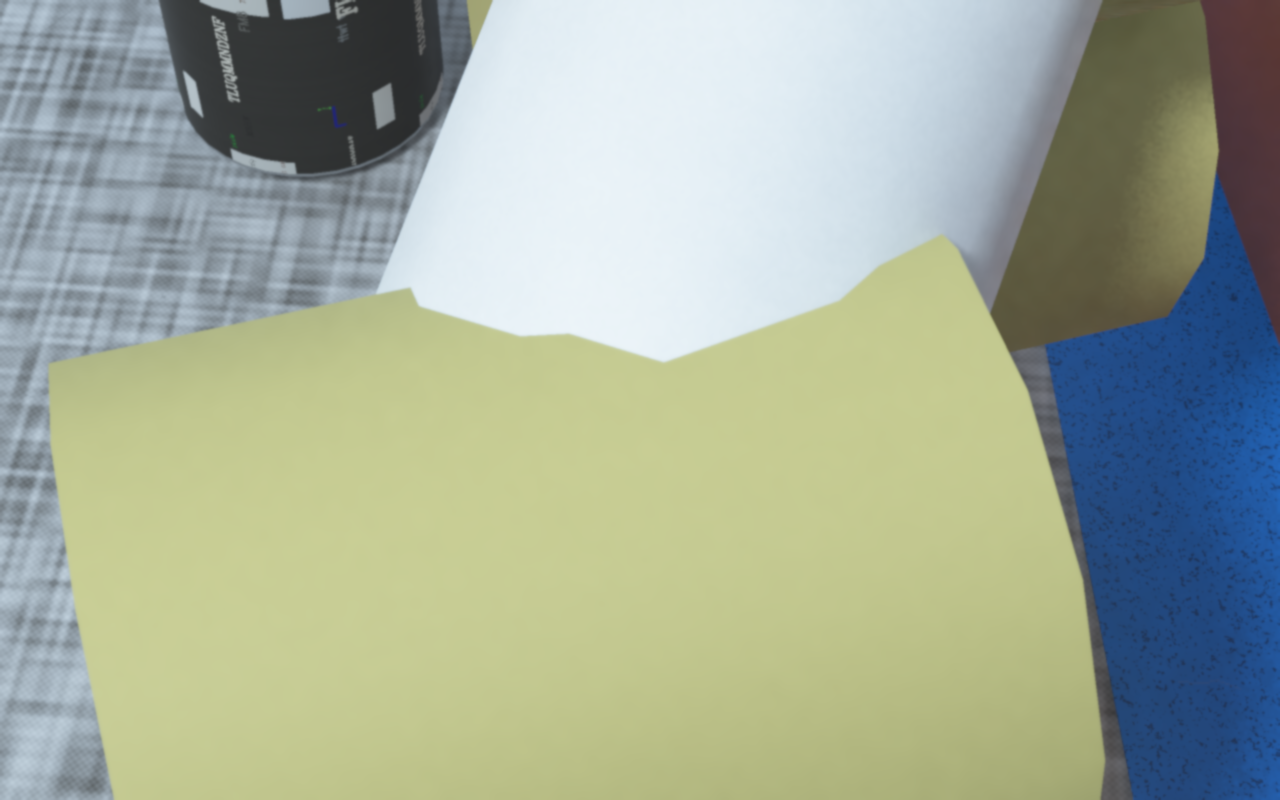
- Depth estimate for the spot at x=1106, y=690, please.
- 453 millimeters
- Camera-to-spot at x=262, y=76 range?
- 505 millimeters
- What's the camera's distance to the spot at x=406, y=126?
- 535 millimeters
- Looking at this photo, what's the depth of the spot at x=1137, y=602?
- 465 millimeters
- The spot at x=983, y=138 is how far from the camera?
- 235 millimeters
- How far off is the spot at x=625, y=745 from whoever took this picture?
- 207 millimeters
